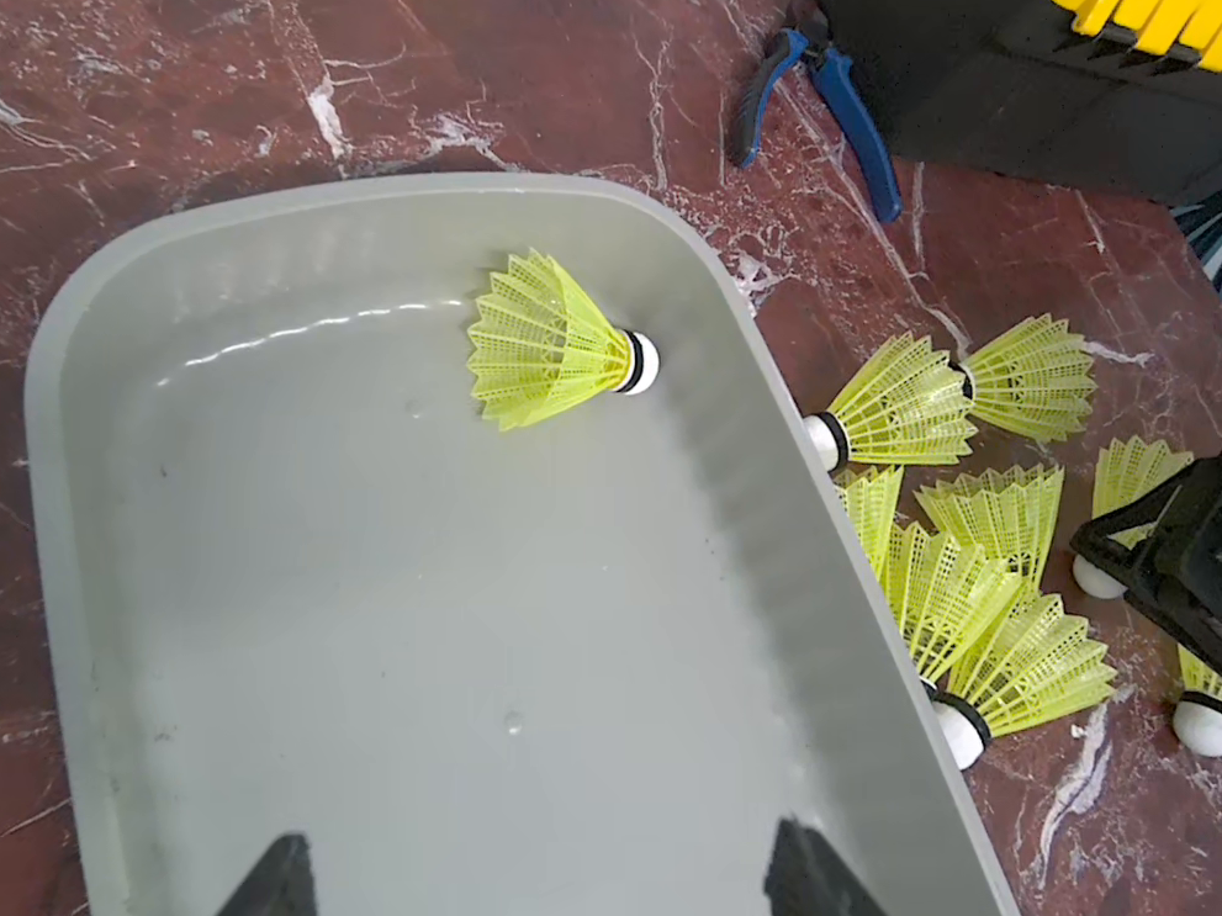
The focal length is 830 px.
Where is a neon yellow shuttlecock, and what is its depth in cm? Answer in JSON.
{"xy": [1027, 375], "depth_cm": 43.5}
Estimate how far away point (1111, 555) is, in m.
0.389
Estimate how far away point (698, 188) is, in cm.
45.2
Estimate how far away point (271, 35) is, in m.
0.383
